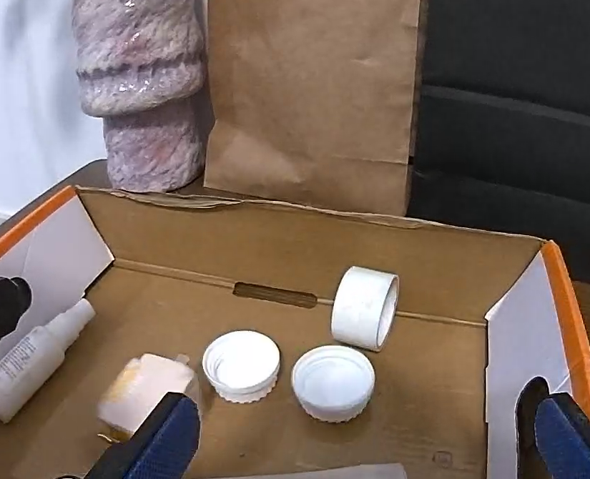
Based on this photo, what's the distance between point [272, 470] and point [445, 199]? Report lengths in inches. Leave out the unit.

8.6

Based on this photo, what's the distance between point [169, 237] and point [23, 106]? Report lengths in inches. Leave out the unit.

20.7

Based on this photo, what's the distance between point [438, 25] and point [73, 150]? Report lengths in inches. Leave out the unit.

21.8

Pick the nearer of point [272, 470] and point [445, 199].

point [272, 470]

Give me the range from the camera to point [73, 150]. Report lengths in inches. Leave out the unit.

23.7

